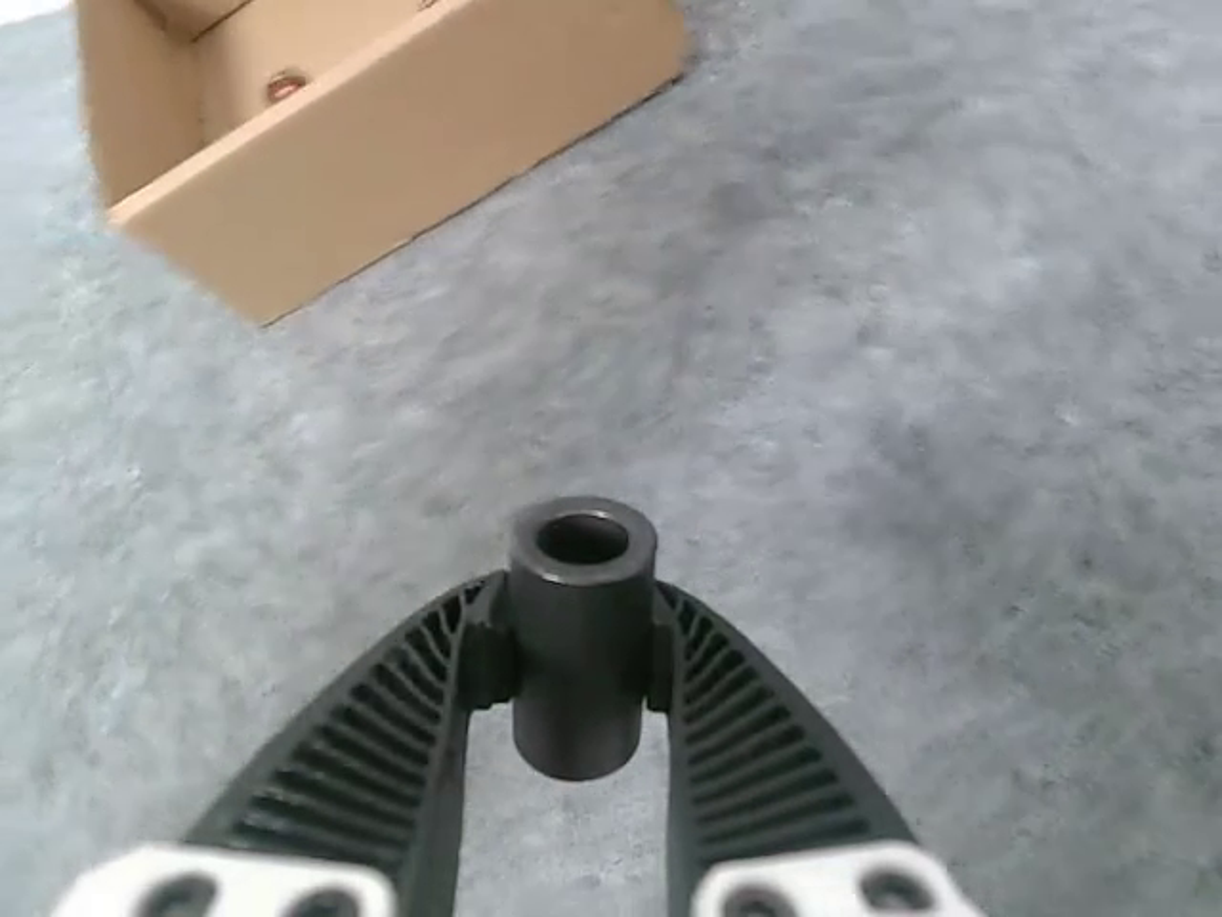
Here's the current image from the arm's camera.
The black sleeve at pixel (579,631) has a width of 0.02 metres.
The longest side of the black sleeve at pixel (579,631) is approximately 0.04 metres.
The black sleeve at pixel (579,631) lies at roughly 0.11 metres from the camera.
